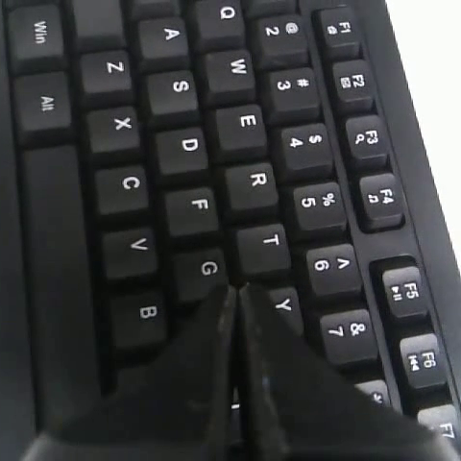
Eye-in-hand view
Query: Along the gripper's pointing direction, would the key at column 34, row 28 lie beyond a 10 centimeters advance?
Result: No.
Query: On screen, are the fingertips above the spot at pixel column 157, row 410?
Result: Yes.
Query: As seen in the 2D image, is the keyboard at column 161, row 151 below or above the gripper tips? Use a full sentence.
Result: In the 2D image, the keyboard at column 161, row 151 is above the gripper tips.
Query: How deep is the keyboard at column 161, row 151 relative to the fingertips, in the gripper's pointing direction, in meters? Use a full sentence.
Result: In the gripper's forward direction, the gap from the tips to the keyboard at column 161, row 151 measures 0.039 meters.
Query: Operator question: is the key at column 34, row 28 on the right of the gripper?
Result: No.
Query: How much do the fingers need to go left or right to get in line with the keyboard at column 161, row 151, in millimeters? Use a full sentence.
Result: Lining my fingers up with the keyboard at column 161, row 151 takes a sideways move of 22 millimeters left.
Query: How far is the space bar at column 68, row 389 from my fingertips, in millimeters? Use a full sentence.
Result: Distance from the claw tips to the space bar at column 68, row 389 is estimated at 47 millimeters.
